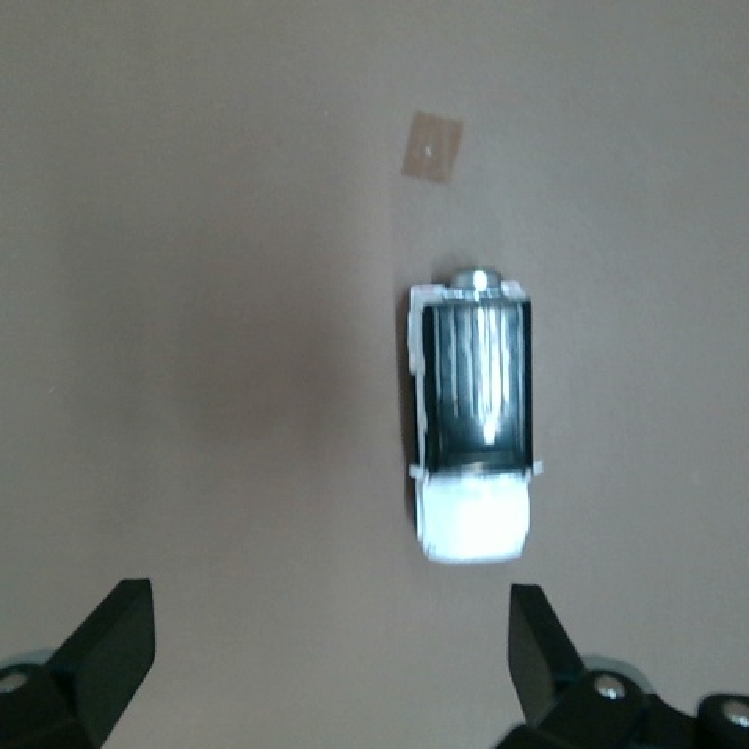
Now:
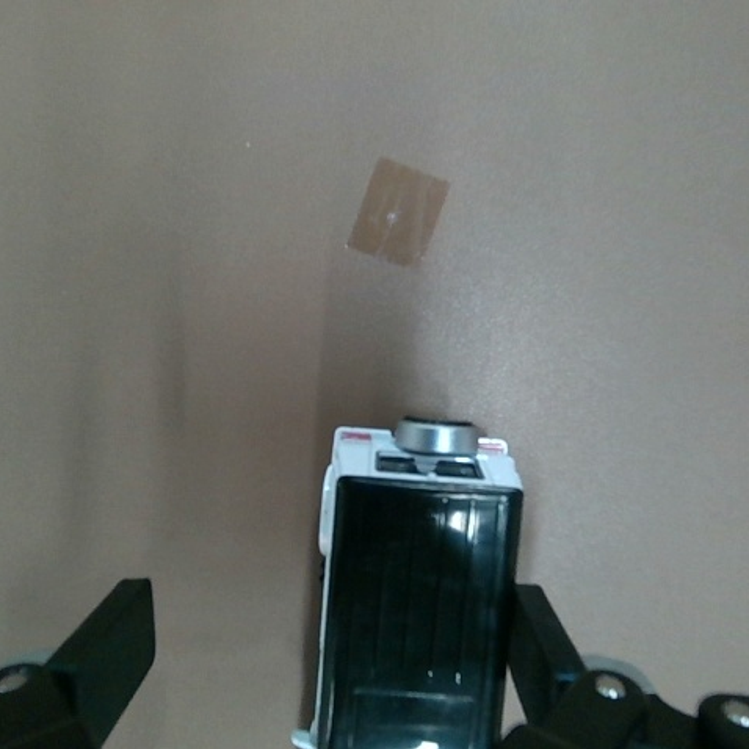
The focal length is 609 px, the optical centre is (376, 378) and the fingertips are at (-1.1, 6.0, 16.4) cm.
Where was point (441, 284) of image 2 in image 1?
[465, 192]
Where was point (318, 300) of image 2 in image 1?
[385, 213]
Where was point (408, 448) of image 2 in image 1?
[460, 287]
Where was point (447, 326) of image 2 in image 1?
[472, 220]
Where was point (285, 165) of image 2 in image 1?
[353, 124]
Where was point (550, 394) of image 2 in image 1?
[545, 256]
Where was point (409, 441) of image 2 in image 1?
[460, 283]
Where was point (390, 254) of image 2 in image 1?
[429, 176]
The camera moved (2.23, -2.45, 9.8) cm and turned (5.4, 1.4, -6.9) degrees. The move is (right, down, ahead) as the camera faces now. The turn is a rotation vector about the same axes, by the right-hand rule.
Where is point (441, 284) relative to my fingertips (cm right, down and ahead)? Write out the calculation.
Match in image 1: (465, 192)
Lens distortion: small
Corrected for the turn = (465, 192) rotated by (-5.4, -1.4, 6.9) degrees = (466, 264)
Disparity in x = 466 - 441 = 25 px
Pixels from centre = 466 - 376 = 90 px
Depth = (focal length × move right - pixels from centre × move ahead) / disparity = (609 × 2.23 - 90 × 9.8) / 25 = (1358.07 - 882) / 25 = 476.07 / 25 = 19.0 cm
Right of the camera = (x - centre x) × depth / focal length = (441 - 376) × 19.0 / 609 = 2.0 cm
Down from the camera = (y - centre y) × depth / focal length = (284 - 378) × 19.0 / 609 = -2.9 cm
Offset = (right, down, depth) - fingertips = (2.0, -2.9, 19.0) - (-1.1, 6.0, 16.4) = (3.1, -8.9, 2.6) cm
Between the fingers? no
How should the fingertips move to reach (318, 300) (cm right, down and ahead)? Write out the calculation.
Match in image 1: (385, 213)
Lens distortion: small
Corrected for the turn = (385, 213) rotated by (-5.4, -1.4, 6.9) degrees = (386, 275)
Disparity in x = 386 - 318 = 68 px
Pixels from centre = 386 - 376 = 10 px
Depth = (focal length × move right - pixels from centre × move ahead) / disparity = (609 × 2.23 - 10 × 9.8) / 68 = (1358.07 - 98) / 68 = 1260.07 / 68 = 18.5 cm
Right of the camera = (x - centre x) × depth / focal length = (318 - 376) × 18.5 / 609 = -1.8 cm
Down from the camera = (y - centre y) × depth / focal length = (300 - 378) × 18.5 / 609 = -2.4 cm
Offset = (right, down, depth) - fingertips = (-1.8, -2.4, 18.5) - (-1.1, 6.0, 16.4) = (-0.7, -8.4, 2.1) cm
Between the fingers? no
